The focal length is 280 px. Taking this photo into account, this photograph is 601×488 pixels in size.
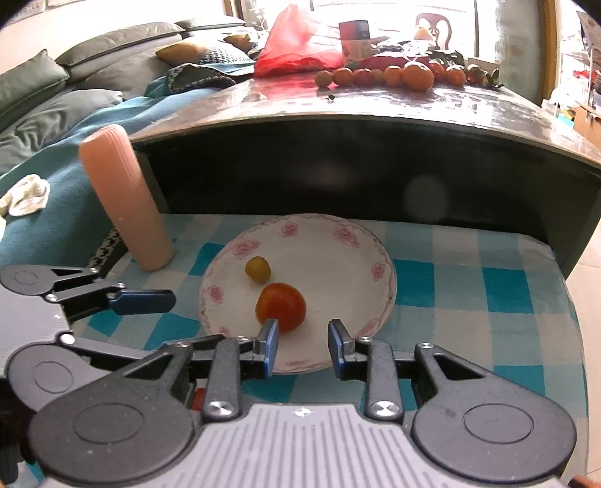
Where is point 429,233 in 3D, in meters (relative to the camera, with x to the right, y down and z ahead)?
(0.145, -0.031, 0.294)

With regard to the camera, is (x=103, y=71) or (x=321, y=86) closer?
(x=321, y=86)

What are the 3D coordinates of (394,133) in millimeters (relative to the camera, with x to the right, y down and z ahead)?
(86, -118, 232)

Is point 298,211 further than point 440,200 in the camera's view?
Yes

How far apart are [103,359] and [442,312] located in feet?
0.849

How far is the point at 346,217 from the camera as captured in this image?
0.328 m

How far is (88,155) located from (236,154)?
17.0 centimetres

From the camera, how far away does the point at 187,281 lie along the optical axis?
12.22 inches

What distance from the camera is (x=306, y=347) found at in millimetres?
226

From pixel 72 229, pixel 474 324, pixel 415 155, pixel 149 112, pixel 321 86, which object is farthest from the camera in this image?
pixel 149 112

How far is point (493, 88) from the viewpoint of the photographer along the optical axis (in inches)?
15.97

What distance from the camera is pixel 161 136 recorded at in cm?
29.7

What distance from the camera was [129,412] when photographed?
0.047 m

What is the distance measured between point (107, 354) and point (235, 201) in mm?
288

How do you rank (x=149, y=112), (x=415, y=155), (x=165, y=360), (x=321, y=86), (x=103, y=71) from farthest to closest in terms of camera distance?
(x=103, y=71), (x=149, y=112), (x=321, y=86), (x=415, y=155), (x=165, y=360)

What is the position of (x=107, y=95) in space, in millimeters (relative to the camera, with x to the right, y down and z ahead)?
(-659, -560, 654)

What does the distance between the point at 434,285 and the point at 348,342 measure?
18.7cm

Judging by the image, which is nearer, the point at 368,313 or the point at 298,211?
the point at 368,313

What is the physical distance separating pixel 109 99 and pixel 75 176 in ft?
2.187

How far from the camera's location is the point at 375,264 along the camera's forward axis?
258mm

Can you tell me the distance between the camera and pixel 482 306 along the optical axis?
22.6cm

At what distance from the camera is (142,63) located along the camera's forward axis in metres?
0.840

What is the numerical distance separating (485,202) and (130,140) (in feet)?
1.481
